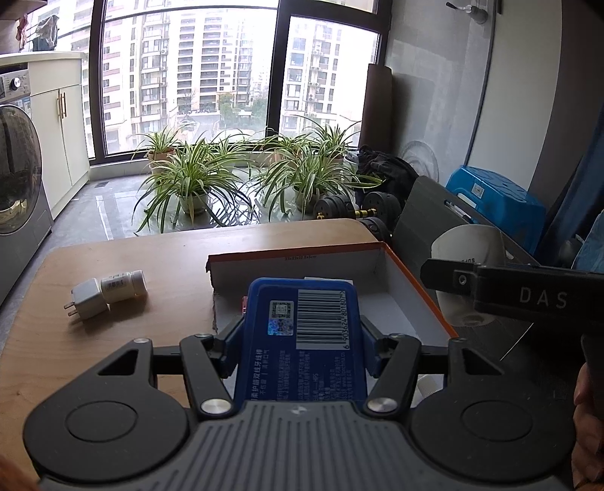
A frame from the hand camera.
The plug at <89, 302>, compared to the barcode at <321, 323>, appears on the left side in the image.
the depth move for the plug at <89, 302> to reach the barcode at <321, 323>, relative to the camera, is closer
